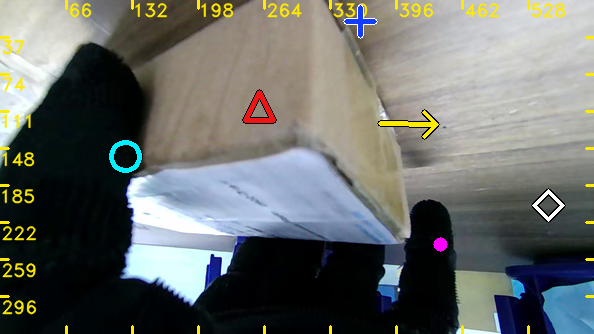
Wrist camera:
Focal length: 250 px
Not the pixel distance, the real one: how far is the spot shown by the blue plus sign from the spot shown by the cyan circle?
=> ~72 mm
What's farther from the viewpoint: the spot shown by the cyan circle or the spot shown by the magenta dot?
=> the spot shown by the magenta dot
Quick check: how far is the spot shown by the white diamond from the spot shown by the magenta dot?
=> ~102 mm
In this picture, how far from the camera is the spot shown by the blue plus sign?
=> ~71 mm
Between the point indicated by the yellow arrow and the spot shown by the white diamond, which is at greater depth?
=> the spot shown by the white diamond
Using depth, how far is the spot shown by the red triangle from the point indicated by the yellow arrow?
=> ~85 mm
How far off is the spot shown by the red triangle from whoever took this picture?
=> ~52 mm
